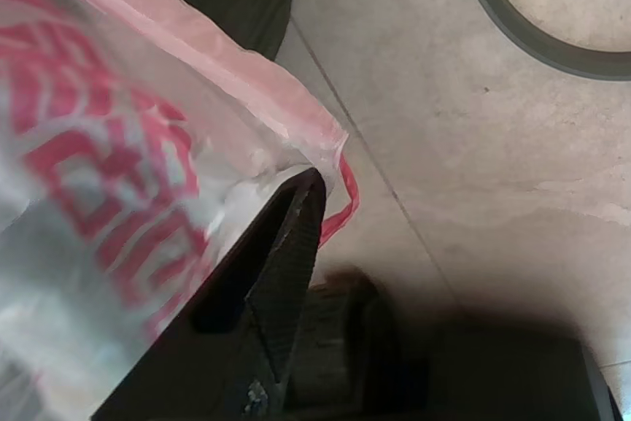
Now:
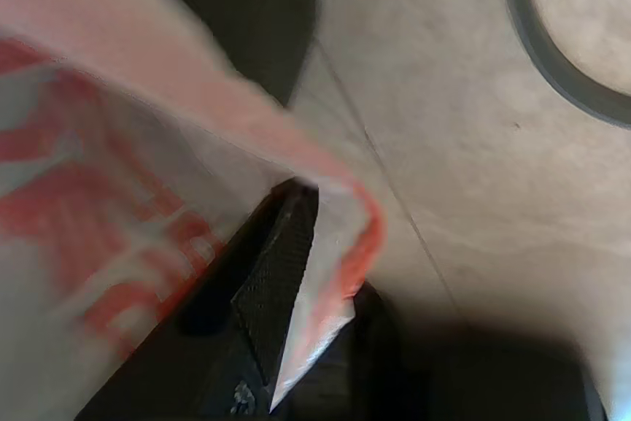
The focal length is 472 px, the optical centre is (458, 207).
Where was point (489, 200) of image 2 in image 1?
[470, 170]
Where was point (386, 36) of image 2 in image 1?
[356, 9]
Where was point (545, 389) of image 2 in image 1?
[544, 362]
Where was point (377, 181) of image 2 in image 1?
[360, 158]
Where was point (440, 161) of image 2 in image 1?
[419, 132]
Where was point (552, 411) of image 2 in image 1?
[553, 382]
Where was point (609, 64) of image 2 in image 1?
[563, 18]
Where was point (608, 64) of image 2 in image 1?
[563, 18]
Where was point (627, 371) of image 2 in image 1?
[629, 349]
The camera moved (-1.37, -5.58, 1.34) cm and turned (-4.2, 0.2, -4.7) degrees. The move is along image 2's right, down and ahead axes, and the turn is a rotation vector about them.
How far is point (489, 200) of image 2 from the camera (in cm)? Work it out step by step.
In image 1: (470, 170)
Lens distortion: small
Corrected for the turn = (470, 170) rotated by (4.2, -0.2, 4.7) degrees = (473, 136)
Shift in y = 136 - 200 = -64 px
Pixels from centre = 136 - 207 = -71 px
Depth = (focal length * move down - pixels from centre * move ahead) / shift = (472 * (-5.58) - (-71) * 1.34) / (-64) = (-2633.76 - (-95.14)) / (-64) = -2538.62 / (-64) = 39.7 cm
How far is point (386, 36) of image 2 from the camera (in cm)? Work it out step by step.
In image 1: (356, 9)
Lens distortion: small
Corrected for the turn = (356, 9) rotated by (4.2, -0.2, 4.7) degrees = (369, -41)
Shift in y = -41 - 36 = -77 px
Pixels from centre = -41 - 207 = -248 px
Depth = (focal length * move down - pixels from centre * move ahead) / shift = (472 * (-5.58) - (-248) * 1.34) / (-77) = (-2633.76 - (-332.32)) / (-77) = -2301.44 / (-77) = 29.9 cm
